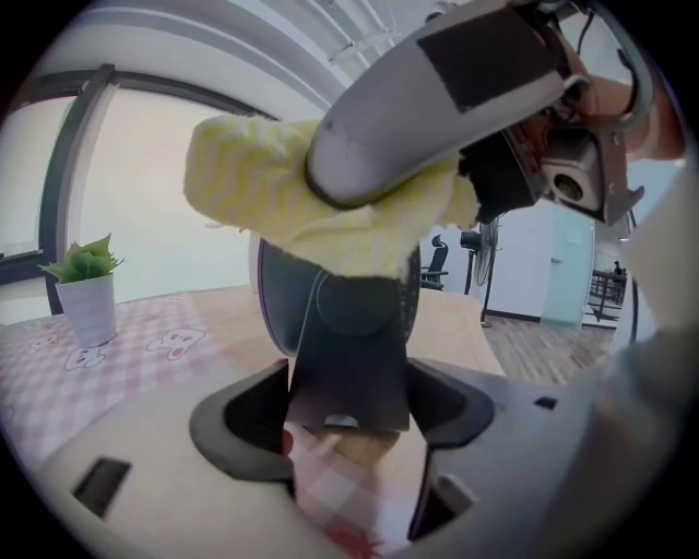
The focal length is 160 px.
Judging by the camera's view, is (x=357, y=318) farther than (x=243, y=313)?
No

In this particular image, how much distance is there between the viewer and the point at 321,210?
0.060 metres

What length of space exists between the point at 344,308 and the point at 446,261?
2860mm

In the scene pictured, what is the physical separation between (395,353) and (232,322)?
0.291 metres

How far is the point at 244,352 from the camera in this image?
0.175m

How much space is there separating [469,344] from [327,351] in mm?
252

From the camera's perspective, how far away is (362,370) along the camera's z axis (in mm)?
69

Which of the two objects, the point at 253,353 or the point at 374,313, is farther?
the point at 253,353

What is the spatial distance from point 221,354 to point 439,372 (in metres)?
0.226

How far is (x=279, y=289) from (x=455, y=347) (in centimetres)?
25.0

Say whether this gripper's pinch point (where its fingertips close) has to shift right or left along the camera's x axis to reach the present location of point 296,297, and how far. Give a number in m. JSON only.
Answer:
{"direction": "left", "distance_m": 0.033}

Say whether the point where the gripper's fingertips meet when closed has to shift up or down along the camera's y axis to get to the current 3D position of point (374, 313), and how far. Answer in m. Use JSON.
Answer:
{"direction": "up", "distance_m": 0.039}

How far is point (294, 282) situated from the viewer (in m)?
0.077

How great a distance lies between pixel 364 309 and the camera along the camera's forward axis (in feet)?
0.216

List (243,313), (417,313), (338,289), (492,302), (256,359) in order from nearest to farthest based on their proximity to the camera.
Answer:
1. (338,289)
2. (256,359)
3. (243,313)
4. (417,313)
5. (492,302)

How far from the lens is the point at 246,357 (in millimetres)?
165

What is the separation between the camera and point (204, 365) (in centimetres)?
13.6

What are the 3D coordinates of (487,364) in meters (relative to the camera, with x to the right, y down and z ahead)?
(0.178, 0.110, 0.161)

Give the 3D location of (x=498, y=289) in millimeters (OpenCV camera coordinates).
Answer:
(2367, 172, 2084)

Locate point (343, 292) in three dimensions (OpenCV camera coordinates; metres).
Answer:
(-0.002, 0.005, 0.065)

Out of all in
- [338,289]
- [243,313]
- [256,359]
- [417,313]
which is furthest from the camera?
[417,313]

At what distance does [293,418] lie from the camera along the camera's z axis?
73 millimetres

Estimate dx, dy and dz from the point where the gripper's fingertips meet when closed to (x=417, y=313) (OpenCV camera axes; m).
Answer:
(0.146, 0.025, 0.241)

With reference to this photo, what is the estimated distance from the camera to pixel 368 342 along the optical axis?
0.068 m

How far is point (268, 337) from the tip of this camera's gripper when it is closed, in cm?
16.9

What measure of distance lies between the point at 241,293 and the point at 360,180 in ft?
1.673
